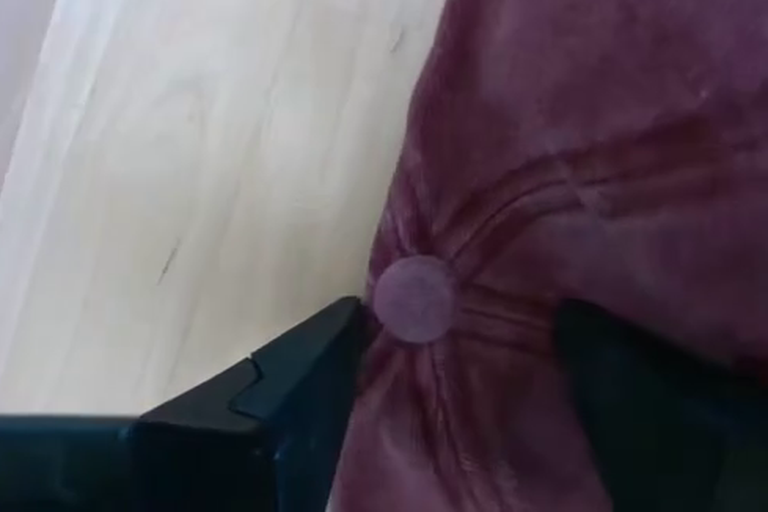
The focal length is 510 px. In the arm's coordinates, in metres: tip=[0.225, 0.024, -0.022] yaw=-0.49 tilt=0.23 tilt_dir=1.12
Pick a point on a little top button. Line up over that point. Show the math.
Little top button: at (415, 299)
Spot straight below the gripper: (458, 323)
Offset right in the picture ≈ -0.009 m
Offset up in the picture ≈ 0.008 m
Picture right, in the arm's axes = (cos(yaw), sin(yaw)) = (cos(-0.49), sin(-0.49)) = (0.882, -0.471)
Picture up, in the arm's axes = (-sin(yaw), cos(yaw)) = (0.471, 0.882)
Move = offset right × picture right + offset up × picture up = -0.009 × (0.882, -0.471) + 0.008 × (0.471, 0.882) = (-0.004, 0.011) m
Goal = tip + move = (0.225, 0.024) + (-0.004, 0.011) = (0.221, 0.035) m
Distance to move = √((-0.004)² + 0.011²) = 0.012 m
Lined up before the move (within 0.02 m)? 0.012 < 0.02, so yes
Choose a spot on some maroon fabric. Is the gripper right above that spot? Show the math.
Maroon fabric: at (652, 171)
Spot straight below the gripper: (458, 323)
Offset right in the picture ≈ 0.032 m
Offset up in the picture ≈ 0.033 m
Picture right, in the arm's axes = (cos(yaw), sin(yaw)) = (cos(-0.49), sin(-0.49)) = (0.882, -0.471)
Picture up, in the arm's axes = (-sin(yaw), cos(yaw)) = (0.471, 0.882)
Move = offset right × picture right + offset up × picture up = 0.032 × (0.882, -0.471) + 0.033 × (0.471, 0.882) = (0.044, 0.014) m
Goal = tip + move = (0.225, 0.024) + (0.044, 0.014) = (0.269, 0.038) m
Distance to move = √(0.044² + 0.014²) = 0.046 m
Lined up (within 0.02 m)? 0.046 ≥ 0.02, so no
